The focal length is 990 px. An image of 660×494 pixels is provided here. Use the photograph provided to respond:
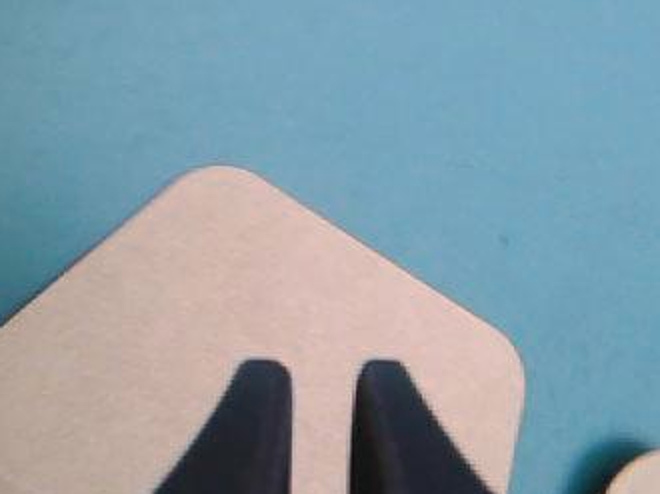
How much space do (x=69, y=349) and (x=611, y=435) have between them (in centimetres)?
16.6

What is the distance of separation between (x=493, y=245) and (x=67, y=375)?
0.13 m

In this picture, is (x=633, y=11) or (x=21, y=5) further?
(x=633, y=11)

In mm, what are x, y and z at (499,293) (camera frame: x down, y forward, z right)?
(14, 300, 51)

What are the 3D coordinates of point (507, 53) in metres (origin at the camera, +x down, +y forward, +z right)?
(-0.059, 0.300, 0.054)

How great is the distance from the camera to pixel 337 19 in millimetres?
282

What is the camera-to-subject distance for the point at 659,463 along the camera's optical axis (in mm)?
315

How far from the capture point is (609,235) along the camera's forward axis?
31.2cm

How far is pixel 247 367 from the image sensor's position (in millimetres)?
117

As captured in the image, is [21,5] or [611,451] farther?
[611,451]

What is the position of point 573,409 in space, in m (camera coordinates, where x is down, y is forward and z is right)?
(0.049, 0.308, 0.074)

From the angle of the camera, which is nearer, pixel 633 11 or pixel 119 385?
pixel 119 385

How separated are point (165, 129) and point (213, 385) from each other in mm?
71

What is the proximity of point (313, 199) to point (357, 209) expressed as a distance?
14 mm

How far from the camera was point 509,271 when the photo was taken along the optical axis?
0.987ft

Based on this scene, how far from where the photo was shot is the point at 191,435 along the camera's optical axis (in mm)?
270

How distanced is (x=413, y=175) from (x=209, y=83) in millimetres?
66

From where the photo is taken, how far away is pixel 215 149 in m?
0.27

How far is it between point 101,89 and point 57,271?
5.0 cm

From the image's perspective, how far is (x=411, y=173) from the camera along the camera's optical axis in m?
0.29

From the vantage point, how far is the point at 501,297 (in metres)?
0.30
